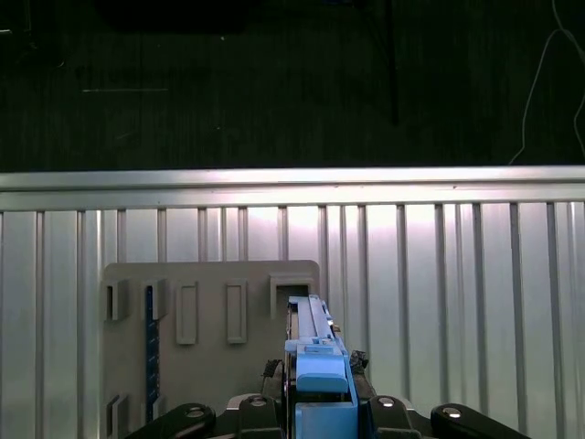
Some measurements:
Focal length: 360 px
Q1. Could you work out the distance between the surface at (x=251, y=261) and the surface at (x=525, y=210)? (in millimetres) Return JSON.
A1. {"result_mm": 286}

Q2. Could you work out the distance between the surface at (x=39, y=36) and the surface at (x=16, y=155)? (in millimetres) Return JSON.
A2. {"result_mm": 387}

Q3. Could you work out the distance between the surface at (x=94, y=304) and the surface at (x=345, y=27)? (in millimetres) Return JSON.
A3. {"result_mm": 1171}

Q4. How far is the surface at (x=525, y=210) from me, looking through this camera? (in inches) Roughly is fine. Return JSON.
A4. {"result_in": 15}

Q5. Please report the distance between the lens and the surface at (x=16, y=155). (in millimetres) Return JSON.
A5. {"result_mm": 1146}

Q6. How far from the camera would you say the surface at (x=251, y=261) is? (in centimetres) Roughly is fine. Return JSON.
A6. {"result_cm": 35}

